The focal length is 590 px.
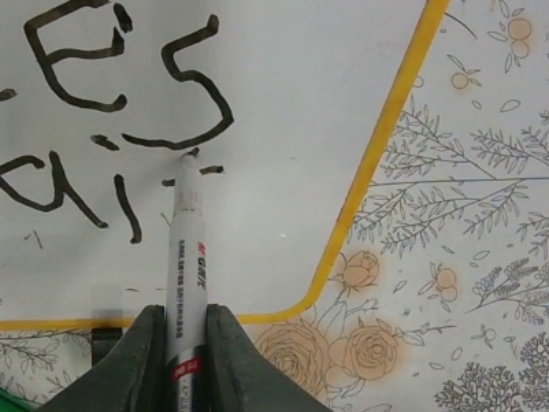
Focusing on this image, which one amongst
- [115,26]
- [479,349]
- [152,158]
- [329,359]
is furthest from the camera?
[479,349]

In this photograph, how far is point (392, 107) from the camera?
0.587 feet

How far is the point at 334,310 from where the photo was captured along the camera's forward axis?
28.5 cm

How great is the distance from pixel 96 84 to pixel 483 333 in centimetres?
23.1

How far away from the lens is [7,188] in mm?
174

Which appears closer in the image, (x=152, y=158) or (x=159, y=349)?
(x=159, y=349)

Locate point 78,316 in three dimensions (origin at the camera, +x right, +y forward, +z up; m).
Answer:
(-0.079, 0.227, -0.044)

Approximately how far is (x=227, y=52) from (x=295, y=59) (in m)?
0.018

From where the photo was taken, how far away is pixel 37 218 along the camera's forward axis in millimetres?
187

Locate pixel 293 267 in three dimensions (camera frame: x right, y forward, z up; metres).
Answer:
(0.006, 0.227, -0.024)

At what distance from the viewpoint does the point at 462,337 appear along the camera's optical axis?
302 millimetres

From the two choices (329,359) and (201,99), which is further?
(329,359)

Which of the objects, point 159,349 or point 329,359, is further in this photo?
point 329,359

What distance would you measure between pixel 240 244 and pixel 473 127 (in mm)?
155

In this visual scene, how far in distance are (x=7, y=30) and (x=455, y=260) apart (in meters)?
0.234

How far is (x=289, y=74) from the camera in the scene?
16.7 cm

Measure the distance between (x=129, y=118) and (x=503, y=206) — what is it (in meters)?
0.212

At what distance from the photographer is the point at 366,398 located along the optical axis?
287 millimetres

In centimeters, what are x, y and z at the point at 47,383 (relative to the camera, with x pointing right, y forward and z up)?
(-10.1, 24.7, -7.9)

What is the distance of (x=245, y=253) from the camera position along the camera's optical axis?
0.713ft

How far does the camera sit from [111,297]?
0.225 m

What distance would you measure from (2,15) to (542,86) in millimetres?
272

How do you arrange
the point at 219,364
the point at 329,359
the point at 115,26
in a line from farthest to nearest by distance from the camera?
the point at 329,359
the point at 115,26
the point at 219,364
